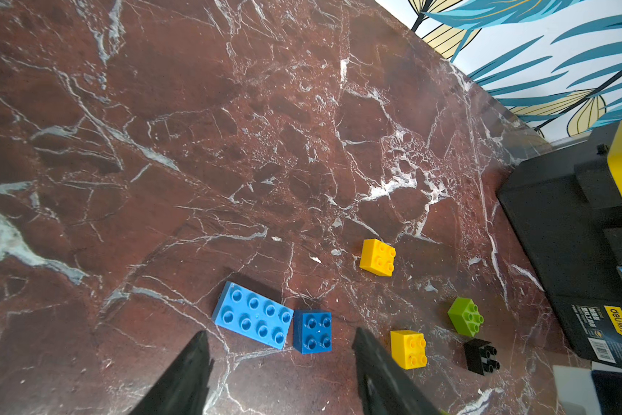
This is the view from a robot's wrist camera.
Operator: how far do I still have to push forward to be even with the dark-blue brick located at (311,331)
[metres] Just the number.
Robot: 0.085
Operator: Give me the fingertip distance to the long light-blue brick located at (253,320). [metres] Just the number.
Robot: 0.116
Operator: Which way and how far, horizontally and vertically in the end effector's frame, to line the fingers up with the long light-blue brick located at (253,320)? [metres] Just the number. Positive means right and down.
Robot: -0.023, 0.084
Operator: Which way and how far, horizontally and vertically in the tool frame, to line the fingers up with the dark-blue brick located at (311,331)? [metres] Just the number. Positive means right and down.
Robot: 0.028, 0.110
